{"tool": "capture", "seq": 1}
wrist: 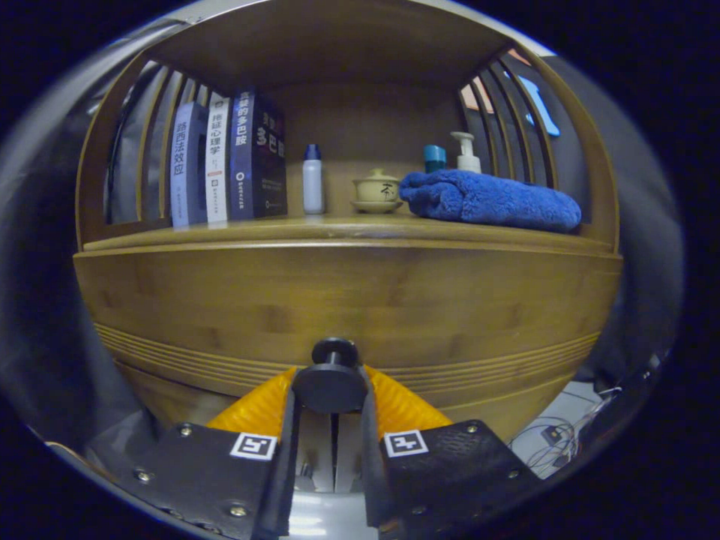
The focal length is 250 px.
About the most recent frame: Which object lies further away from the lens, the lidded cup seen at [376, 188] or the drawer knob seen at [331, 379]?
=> the lidded cup
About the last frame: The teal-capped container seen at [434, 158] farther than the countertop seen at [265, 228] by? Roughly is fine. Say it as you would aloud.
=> twenty-three centimetres
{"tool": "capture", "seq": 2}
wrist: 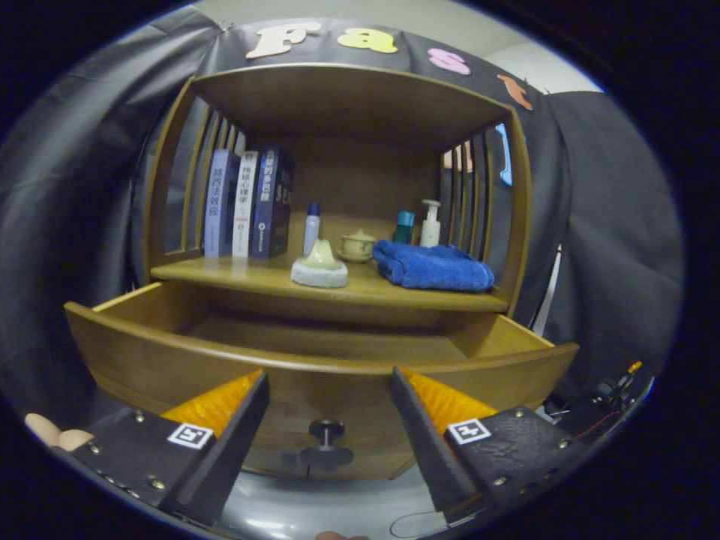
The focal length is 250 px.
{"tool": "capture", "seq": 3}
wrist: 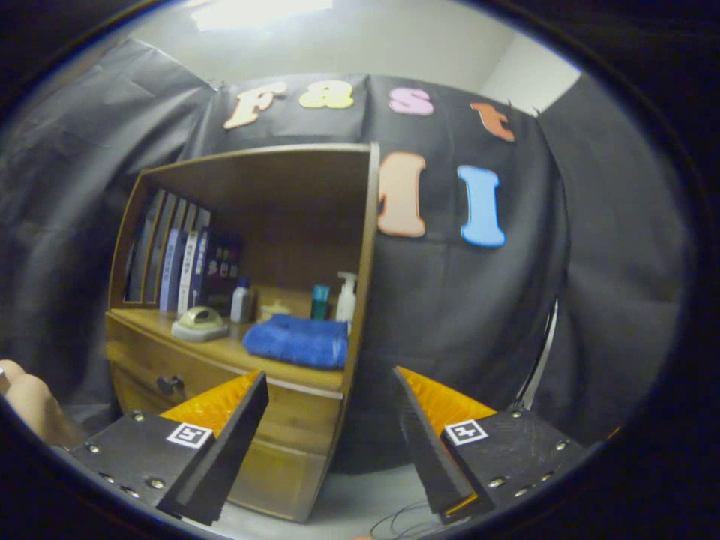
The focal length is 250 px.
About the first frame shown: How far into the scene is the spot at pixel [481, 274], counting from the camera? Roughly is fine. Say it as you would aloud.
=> thirteen centimetres
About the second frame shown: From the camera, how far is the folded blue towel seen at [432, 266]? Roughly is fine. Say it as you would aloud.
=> thirty-four centimetres
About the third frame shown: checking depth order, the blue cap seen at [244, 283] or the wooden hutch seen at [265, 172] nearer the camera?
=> the wooden hutch
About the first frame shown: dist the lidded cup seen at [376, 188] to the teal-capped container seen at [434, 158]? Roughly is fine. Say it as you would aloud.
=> thirteen centimetres
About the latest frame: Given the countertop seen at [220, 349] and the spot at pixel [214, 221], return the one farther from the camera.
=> the spot at pixel [214, 221]
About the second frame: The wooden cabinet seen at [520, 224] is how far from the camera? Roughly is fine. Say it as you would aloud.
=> thirty-two centimetres
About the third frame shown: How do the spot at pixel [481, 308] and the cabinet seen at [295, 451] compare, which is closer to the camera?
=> the cabinet seen at [295, 451]
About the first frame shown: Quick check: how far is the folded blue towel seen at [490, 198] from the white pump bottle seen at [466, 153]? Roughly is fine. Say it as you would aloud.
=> twenty-eight centimetres
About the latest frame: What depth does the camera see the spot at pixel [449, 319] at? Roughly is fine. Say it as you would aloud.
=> sixty-nine centimetres
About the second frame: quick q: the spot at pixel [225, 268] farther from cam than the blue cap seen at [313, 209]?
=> nope
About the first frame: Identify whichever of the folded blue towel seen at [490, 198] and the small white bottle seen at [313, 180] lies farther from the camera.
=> the small white bottle
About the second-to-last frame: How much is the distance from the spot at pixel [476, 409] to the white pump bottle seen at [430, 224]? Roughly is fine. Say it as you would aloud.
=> fifty-two centimetres
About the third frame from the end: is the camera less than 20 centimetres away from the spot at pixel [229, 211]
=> nope
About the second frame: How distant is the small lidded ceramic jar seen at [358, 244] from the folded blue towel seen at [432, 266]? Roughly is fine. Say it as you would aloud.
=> twenty-one centimetres
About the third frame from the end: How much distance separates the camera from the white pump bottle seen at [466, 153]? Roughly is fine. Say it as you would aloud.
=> thirty-seven centimetres
